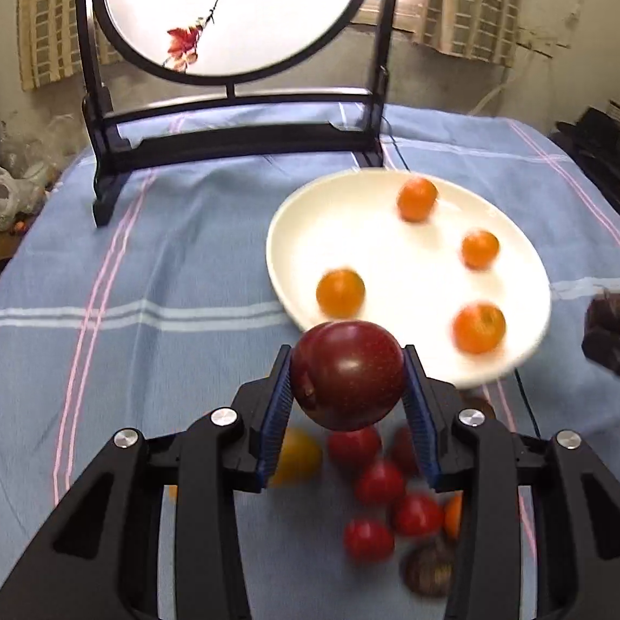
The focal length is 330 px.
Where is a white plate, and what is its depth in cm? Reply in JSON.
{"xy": [351, 237], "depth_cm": 32.3}
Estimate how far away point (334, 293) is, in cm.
23.8
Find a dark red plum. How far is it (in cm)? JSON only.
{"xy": [348, 374], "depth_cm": 9.3}
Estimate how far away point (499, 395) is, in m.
0.225
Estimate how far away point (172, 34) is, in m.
0.247
